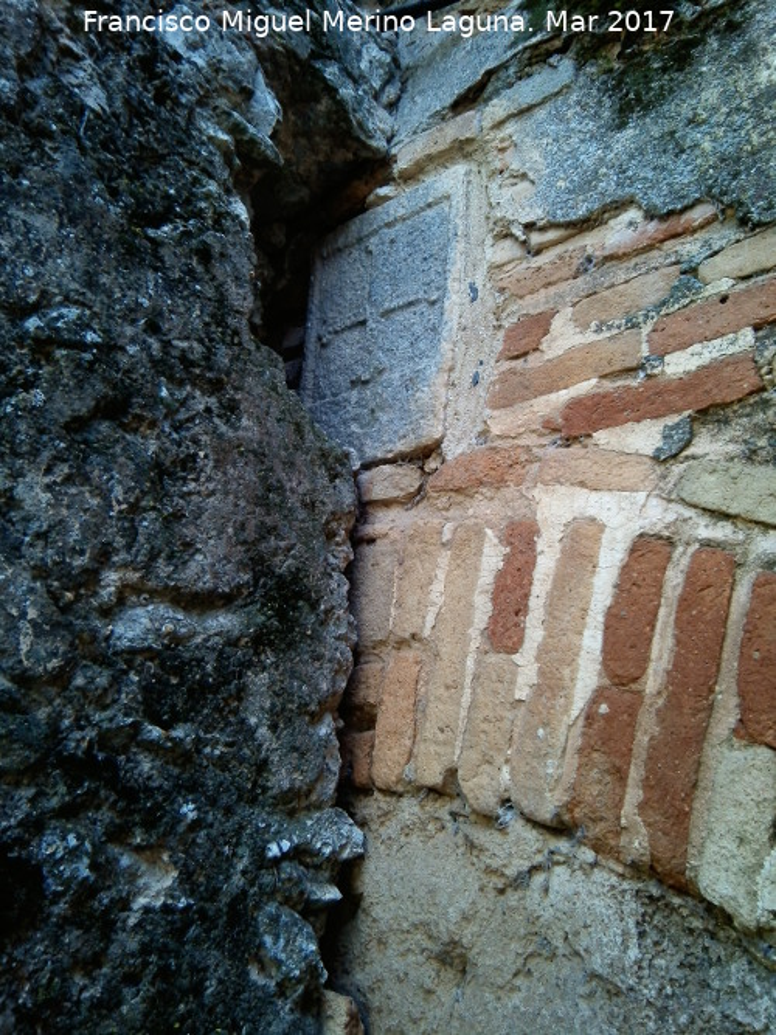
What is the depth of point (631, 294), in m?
1.23
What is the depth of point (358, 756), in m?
1.29
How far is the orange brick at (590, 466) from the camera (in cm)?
115.8
